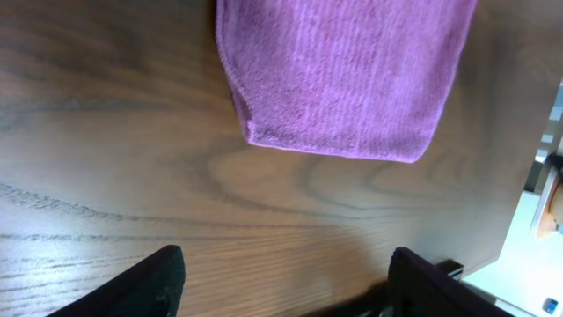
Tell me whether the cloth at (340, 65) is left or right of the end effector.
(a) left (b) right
b
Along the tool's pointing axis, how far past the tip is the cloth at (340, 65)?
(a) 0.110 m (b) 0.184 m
b
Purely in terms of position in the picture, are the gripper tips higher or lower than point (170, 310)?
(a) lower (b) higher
b
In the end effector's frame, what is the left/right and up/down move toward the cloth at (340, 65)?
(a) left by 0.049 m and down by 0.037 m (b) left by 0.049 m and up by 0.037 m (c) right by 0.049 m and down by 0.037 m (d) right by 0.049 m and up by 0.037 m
d
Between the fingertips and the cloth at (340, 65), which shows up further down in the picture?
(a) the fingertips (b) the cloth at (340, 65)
a
